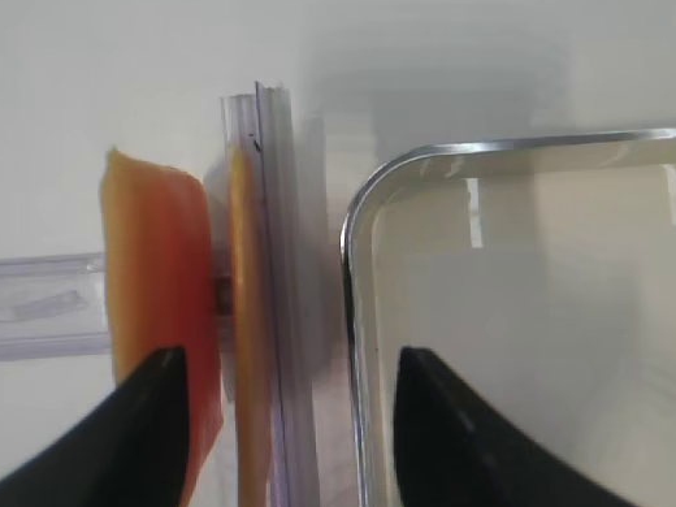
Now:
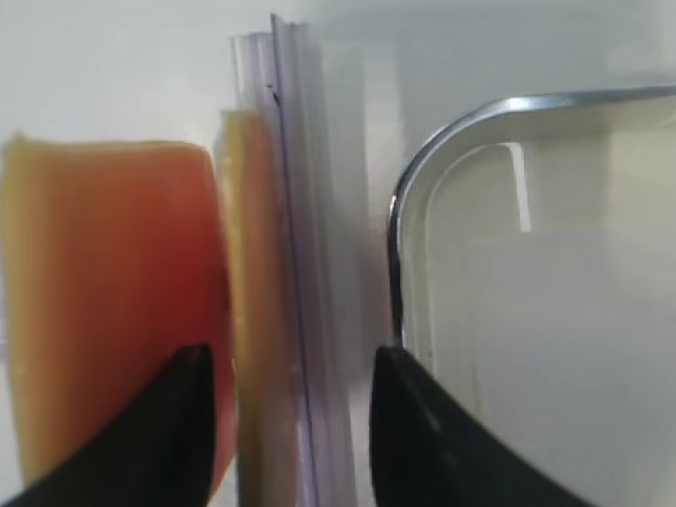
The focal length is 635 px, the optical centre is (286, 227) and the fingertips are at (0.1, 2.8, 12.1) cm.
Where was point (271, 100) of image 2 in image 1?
[252, 146]
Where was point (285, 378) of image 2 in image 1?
[263, 370]
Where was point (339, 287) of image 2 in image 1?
[304, 294]
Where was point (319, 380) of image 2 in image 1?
[288, 371]
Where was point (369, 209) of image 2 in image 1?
[328, 231]
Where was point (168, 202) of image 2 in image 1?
[184, 220]
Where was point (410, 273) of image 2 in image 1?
[359, 282]
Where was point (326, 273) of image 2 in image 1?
[293, 282]
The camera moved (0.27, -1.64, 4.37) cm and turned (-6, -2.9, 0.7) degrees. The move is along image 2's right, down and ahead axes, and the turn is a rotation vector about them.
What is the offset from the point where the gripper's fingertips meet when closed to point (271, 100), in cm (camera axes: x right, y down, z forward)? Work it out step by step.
In image 1: (252, 146)
Lens distortion: small
Without the rotation = (252, 146) rotated by (6, 2.9, -0.7) degrees = (282, 78)
Parallax in y = 78 - 100 = -22 px
Pixels from centre = 78 - 227 = -149 px
Depth = (focal length × move down - pixels from centre × move ahead) / parallax = (635 × (-1.64) - (-149) × 4.37) / (-22) = (-1041.4 - (-651.13)) / (-22) = -390.27 / (-22) = 17.7 cm
Right of the camera = (x - centre x) × depth / focal length = (271 - 286) × 17.7 / 635 = -0.4 cm
Down from the camera = (y - centre y) × depth / focal length = (100 - 227) × 17.7 / 635 = -3.5 cm
From the fingertips = (right, down, depth) - fingertips = (-0.4, -3.5, 17.7) - (0.1, 2.8, 12.1) = (-0.5, -6.3, 5.6) cm
Would the fingertips close on that exact spot? no
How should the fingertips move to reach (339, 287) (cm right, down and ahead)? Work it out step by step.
In image 1: (304, 294)
Lens distortion: small
Without the rotation = (304, 294) rotated by (6, 2.9, -0.7) degrees = (336, 227)
Parallax in y = 227 - 287 = -60 px
Pixels from centre = 227 - 227 = 0 px
Depth = (focal length × move down - pixels from centre × move ahead) / parallax = (635 × (-1.64) - 0 × 4.37) / (-60) = (-1041.4 - 0) / (-60) = -1041.4 / (-60) = 17.4 cm
Right of the camera = (x - centre x) × depth / focal length = (339 - 286) × 17.4 / 635 = 1.5 cm
Down from the camera = (y - centre y) × depth / focal length = (287 - 227) × 17.4 / 635 = 1.6 cm
From the fingertips = (right, down, depth) - fingertips = (1.5, 1.6, 17.4) - (0.1, 2.8, 12.1) = (1.4, -1.2, 5.3) cm
Would the fingertips close on that exact spot? no
